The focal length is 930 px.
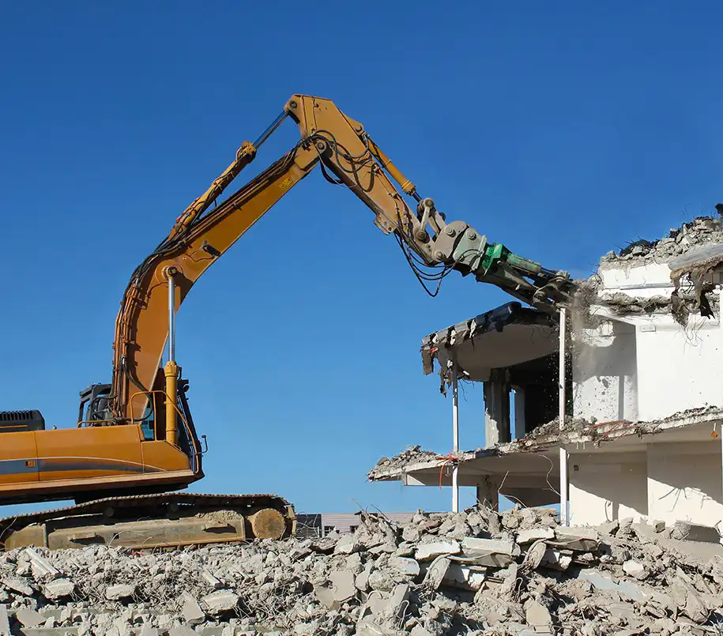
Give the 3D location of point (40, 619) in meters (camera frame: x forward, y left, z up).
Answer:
(9.41, 3.24, -3.04)

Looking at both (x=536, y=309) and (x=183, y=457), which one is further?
(x=536, y=309)

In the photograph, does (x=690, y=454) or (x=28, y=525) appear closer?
(x=28, y=525)

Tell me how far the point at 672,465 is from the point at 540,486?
32.1 ft

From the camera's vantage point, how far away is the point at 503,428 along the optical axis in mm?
25406

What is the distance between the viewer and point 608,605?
10.7 meters

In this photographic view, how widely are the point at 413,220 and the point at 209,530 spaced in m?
6.66

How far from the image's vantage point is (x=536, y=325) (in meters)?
20.6

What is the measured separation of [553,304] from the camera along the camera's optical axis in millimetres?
18375

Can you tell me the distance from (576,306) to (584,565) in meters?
7.88

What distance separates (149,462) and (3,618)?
16.7 feet

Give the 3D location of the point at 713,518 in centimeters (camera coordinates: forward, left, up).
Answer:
(1611, -607, -346)

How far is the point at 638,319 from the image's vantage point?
17.9m

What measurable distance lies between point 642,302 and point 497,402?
28.7 feet

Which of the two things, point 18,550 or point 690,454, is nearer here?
point 18,550

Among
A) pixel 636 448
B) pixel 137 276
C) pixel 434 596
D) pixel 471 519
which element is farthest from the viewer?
pixel 636 448

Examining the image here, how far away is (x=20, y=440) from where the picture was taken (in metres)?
13.7

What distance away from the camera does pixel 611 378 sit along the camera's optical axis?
18781mm

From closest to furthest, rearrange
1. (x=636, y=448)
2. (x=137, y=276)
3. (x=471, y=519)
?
(x=471, y=519) → (x=137, y=276) → (x=636, y=448)

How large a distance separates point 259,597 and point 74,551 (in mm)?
3365

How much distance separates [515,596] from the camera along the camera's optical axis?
34.0ft

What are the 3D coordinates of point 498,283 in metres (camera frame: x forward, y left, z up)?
(17.48, -2.56, 0.65)

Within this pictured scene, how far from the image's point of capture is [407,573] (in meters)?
10.2
